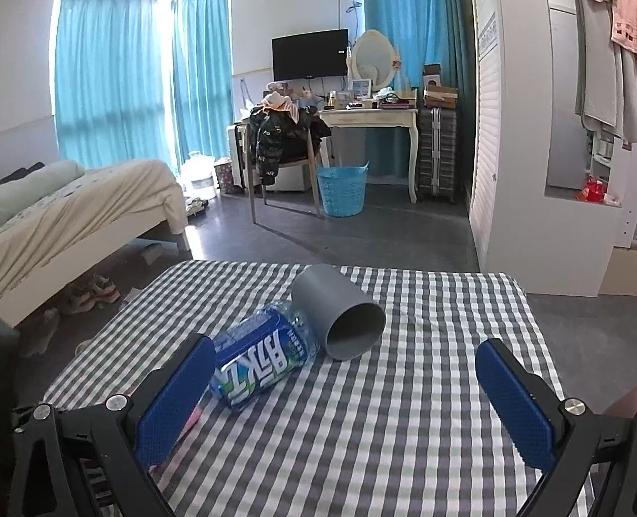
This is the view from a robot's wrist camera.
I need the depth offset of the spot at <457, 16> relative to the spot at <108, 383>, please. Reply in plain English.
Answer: Roughly 1.45 m.
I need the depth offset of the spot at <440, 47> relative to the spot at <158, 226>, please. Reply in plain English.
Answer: Roughly 0.28 m.
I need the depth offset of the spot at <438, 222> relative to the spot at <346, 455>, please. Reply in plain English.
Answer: Roughly 1.70 m.
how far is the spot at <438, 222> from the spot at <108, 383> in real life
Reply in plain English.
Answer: It's about 1.96 m.
